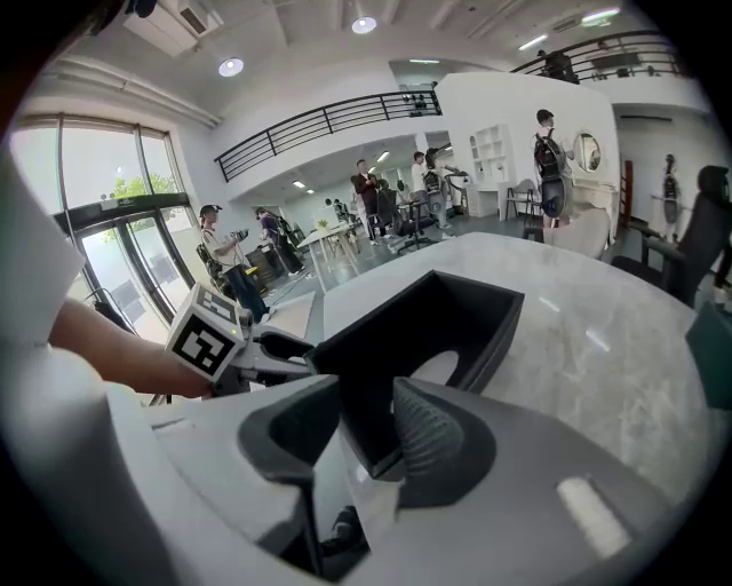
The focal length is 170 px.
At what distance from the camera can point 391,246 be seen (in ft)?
10.709

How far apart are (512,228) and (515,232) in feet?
0.949

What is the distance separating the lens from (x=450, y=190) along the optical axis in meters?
3.870

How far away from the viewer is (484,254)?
0.438 m

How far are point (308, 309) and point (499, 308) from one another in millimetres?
2146

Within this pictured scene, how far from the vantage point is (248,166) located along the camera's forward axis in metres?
3.398

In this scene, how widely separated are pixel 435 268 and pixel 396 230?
2.167m

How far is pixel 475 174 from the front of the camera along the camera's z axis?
327.0 centimetres

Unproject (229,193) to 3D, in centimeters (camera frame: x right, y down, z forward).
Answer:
(-363.1, -259.9, 350.7)

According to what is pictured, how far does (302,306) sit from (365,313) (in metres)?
2.054

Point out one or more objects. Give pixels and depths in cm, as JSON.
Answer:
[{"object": "box", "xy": [440, 326], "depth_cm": 25.2}]

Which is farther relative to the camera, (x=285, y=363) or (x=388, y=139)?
(x=388, y=139)

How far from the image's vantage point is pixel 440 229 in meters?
3.162

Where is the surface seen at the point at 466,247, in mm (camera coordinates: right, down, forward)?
(325, -143, 508)

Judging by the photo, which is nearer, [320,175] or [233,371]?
[233,371]

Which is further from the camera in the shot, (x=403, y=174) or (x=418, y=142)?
(x=403, y=174)

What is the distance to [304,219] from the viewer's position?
5.756 meters

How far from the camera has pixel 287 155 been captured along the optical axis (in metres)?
3.433
